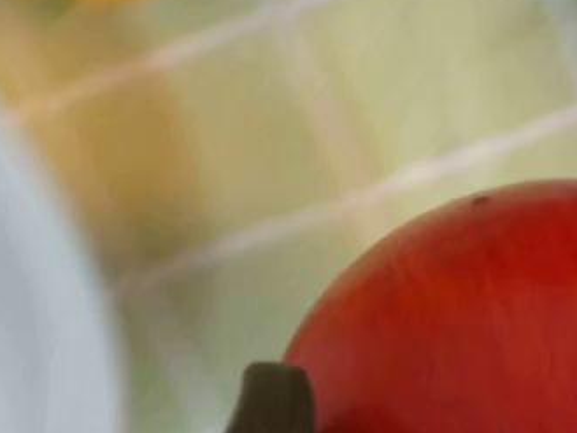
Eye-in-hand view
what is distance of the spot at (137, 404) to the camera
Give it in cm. 21.3cm
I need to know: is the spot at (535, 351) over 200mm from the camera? No
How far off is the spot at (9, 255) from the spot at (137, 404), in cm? 4.0cm
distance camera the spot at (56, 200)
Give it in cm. 19.4cm
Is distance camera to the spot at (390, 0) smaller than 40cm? Yes
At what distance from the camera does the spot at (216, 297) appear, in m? 0.207m
